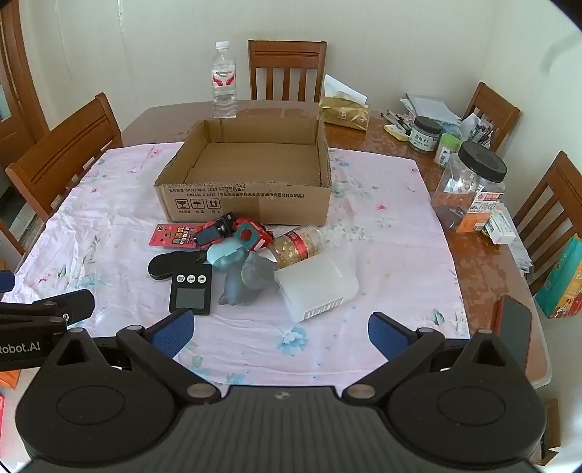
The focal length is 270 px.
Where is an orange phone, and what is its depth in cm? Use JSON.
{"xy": [506, 322], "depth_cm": 28.7}
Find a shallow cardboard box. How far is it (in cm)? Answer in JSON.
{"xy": [263, 170], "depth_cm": 47.9}
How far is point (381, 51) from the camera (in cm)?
104.8
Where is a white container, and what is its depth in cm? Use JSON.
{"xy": [322, 281], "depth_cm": 30.5}
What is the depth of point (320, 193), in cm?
35.4
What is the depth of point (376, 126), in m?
0.66
